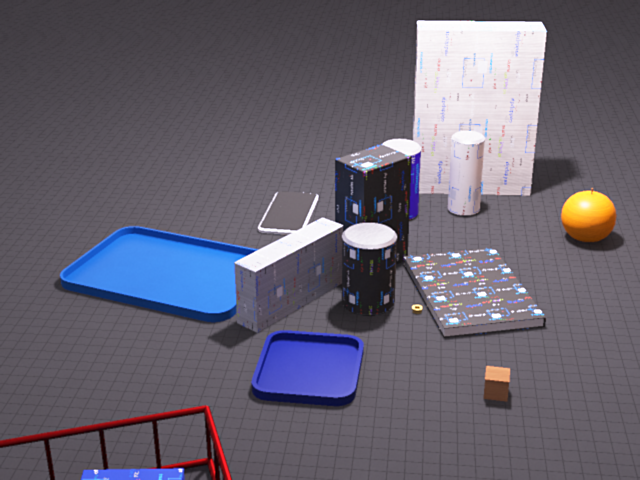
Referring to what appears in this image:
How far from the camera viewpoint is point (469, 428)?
3.737 feet

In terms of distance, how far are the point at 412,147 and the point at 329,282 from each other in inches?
11.88

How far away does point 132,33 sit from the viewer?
2.669 m

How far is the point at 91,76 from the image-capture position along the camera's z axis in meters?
2.331

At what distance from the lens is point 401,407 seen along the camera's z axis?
3.856 ft

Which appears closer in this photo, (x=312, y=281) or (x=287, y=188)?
(x=312, y=281)

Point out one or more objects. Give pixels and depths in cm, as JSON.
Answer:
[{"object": "box", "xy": [288, 274], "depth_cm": 133.7}, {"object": "phone", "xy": [288, 213], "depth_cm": 163.6}]

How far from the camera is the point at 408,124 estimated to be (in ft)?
6.668

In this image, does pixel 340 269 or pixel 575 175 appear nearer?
pixel 340 269

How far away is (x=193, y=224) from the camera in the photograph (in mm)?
1620

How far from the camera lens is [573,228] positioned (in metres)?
1.529

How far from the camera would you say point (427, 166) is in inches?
66.95

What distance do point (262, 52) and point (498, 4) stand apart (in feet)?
2.728

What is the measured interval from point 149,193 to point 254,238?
26.1 centimetres

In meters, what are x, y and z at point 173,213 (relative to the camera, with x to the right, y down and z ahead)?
(-0.244, -0.044, 1.658)

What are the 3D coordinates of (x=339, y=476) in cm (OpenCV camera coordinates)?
(2.1, 25.4, 106.6)

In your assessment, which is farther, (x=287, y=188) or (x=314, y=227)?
(x=287, y=188)

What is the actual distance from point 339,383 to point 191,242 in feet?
1.435
